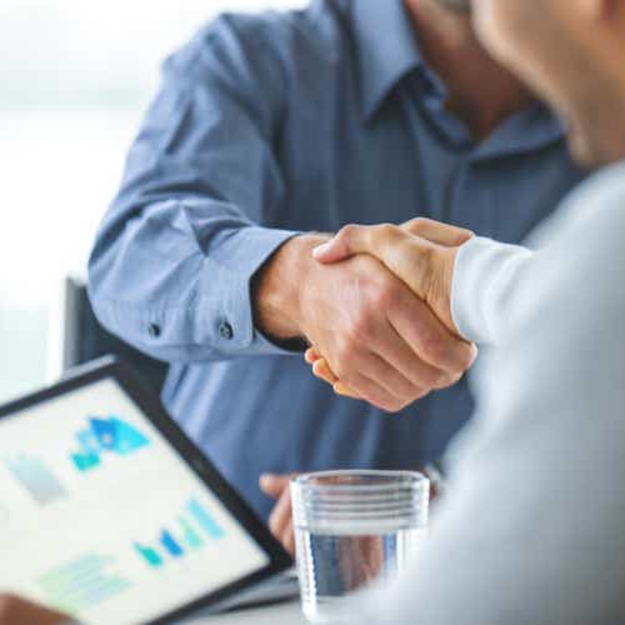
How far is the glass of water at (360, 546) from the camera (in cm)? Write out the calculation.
Endpoints: (321, 470), (321, 622)
True size: about 9.3 cm
Apparent size = 622 - 470 = 152 px
Focal length: about 2230 px
Depth = focal length * true size / apparent size = 2230 * 9.3 / 152 = 136.4 cm
